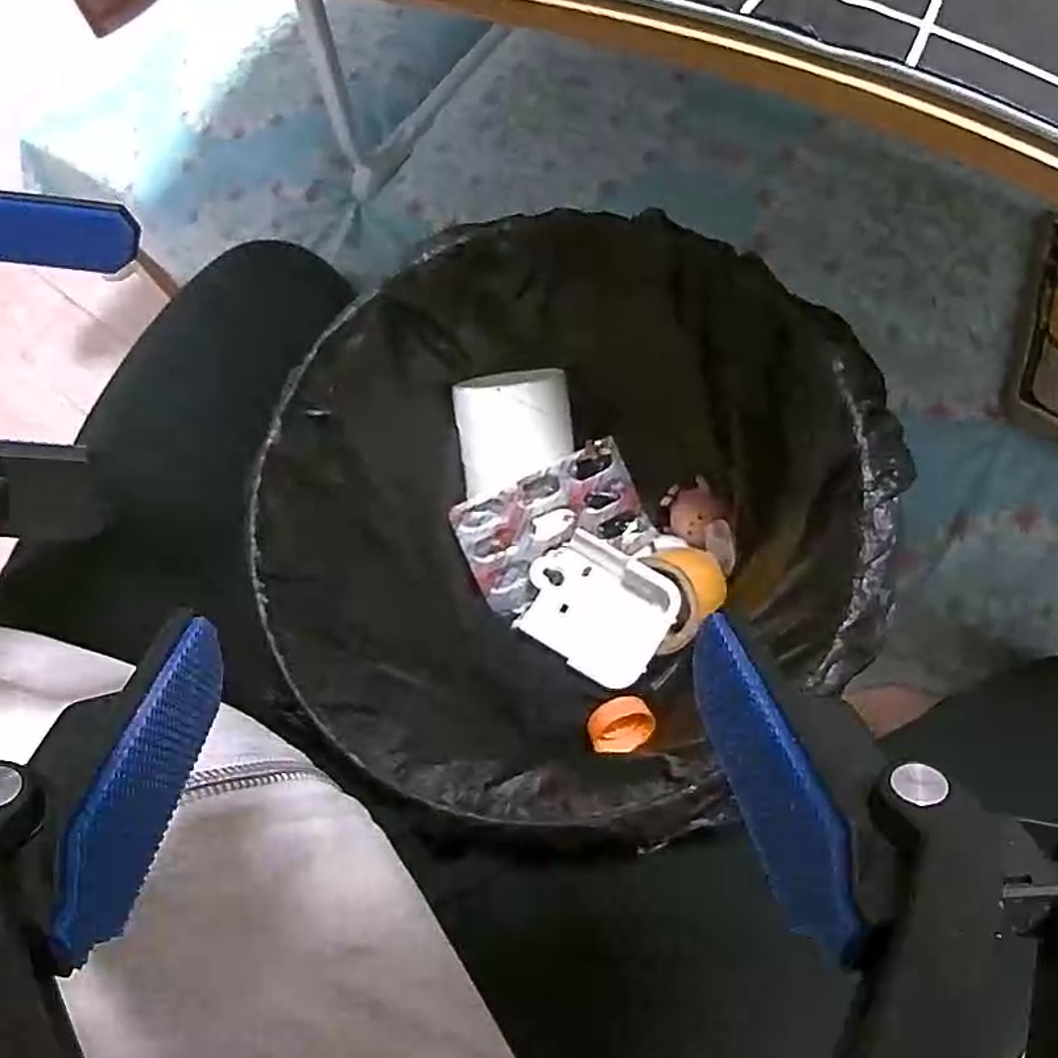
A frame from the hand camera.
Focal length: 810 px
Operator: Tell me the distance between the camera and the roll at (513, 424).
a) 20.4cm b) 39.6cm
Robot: b) 39.6cm
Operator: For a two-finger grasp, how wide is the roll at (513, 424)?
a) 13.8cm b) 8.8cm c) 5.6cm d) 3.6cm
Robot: c) 5.6cm
